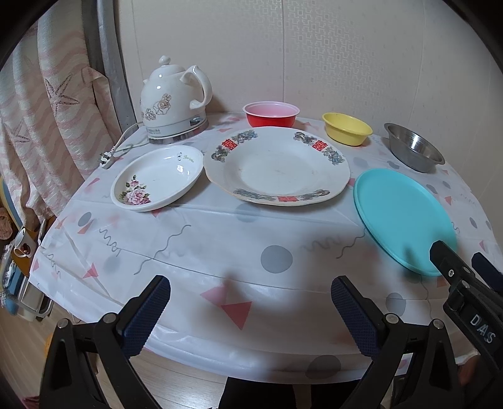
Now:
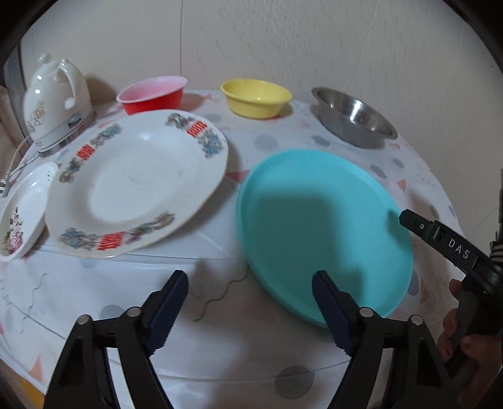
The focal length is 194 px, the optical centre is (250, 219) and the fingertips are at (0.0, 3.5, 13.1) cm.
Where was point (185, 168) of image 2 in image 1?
[317, 169]
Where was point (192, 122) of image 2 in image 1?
[315, 141]
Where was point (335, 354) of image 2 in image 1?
[416, 291]
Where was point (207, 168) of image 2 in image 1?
[335, 171]
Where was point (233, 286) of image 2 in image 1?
[357, 240]
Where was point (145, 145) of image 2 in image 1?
[278, 150]
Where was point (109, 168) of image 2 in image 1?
[252, 160]
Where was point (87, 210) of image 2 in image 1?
[243, 183]
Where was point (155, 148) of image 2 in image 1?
[287, 154]
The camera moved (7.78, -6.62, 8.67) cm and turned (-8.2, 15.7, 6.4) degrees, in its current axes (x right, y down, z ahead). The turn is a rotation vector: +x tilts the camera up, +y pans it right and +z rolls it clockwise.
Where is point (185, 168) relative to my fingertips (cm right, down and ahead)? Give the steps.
Match in image 1: (317, 169)
Lens distortion: too large to triangulate
Estimated depth ≈ 18.2 cm
Right of the camera ≈ -6.5 cm
Down from the camera ≈ -5.1 cm
From the fingertips = (right, down, depth) - fingertips = (-6.5, -5.1, 18.2) - (0.0, 3.5, 13.1) = (-6.5, -8.6, 5.1) cm
Would the fingertips close on that exact spot? no
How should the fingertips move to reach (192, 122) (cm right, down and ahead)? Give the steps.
Match in image 1: (315, 141)
Lens distortion: too large to triangulate
Estimated depth ≈ 19.3 cm
Right of the camera ≈ -6.6 cm
Down from the camera ≈ -10.9 cm
From the fingertips = (right, down, depth) - fingertips = (-6.6, -10.9, 19.3) - (0.0, 3.5, 13.1) = (-6.6, -14.4, 6.2) cm
Would the fingertips close on that exact spot? no
